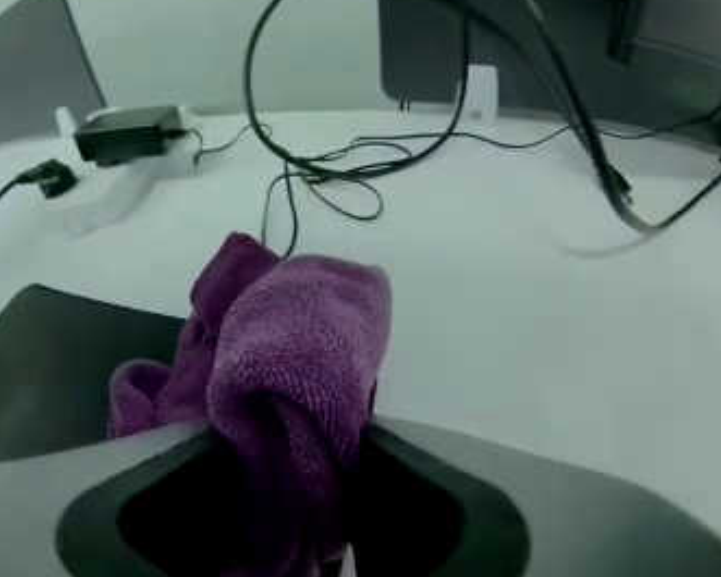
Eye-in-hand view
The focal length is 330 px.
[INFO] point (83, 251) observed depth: 0.199m
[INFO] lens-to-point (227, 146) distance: 0.304m
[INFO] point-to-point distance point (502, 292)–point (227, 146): 0.290m
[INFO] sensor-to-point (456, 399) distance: 0.139m
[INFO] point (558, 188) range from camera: 0.241m
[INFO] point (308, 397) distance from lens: 0.079m
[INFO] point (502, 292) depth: 0.176m
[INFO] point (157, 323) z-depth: 0.154m
